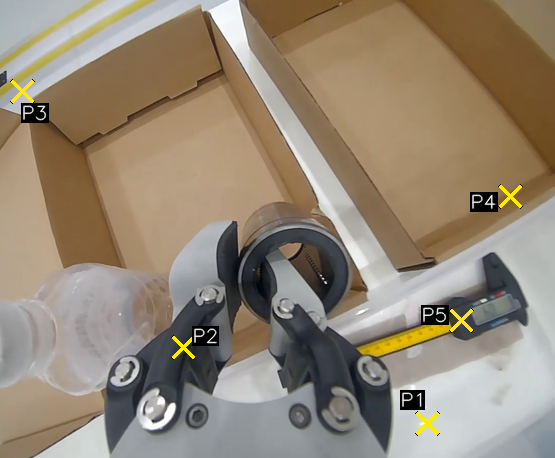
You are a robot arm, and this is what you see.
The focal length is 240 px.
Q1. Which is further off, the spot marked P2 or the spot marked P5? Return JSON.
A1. {"value": "spot marked P5"}

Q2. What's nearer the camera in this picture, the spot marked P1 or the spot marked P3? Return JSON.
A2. {"value": "spot marked P1"}

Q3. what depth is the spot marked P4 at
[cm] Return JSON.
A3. {"value_cm": 25.4}

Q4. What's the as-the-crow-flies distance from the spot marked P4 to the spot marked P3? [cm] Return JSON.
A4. {"value_cm": 240.5}

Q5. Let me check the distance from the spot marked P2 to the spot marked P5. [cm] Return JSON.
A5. {"value_cm": 23.9}

